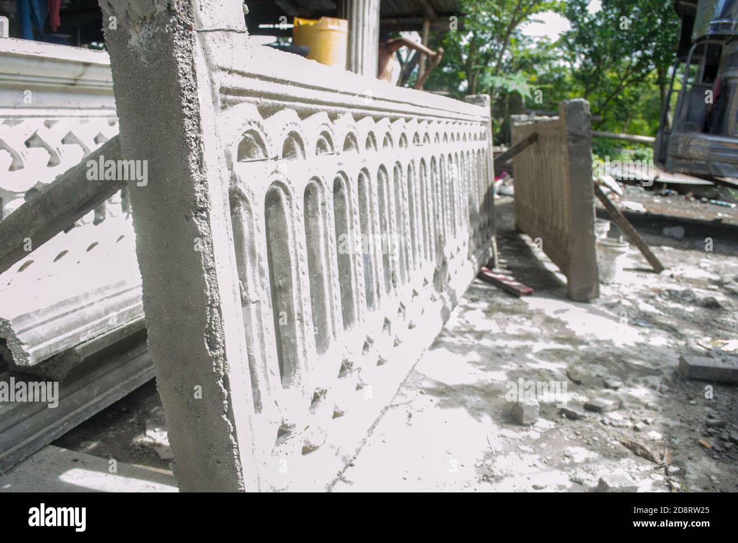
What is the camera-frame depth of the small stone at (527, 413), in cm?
293.6
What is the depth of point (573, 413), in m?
3.051
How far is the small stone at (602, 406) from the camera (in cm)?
313.9
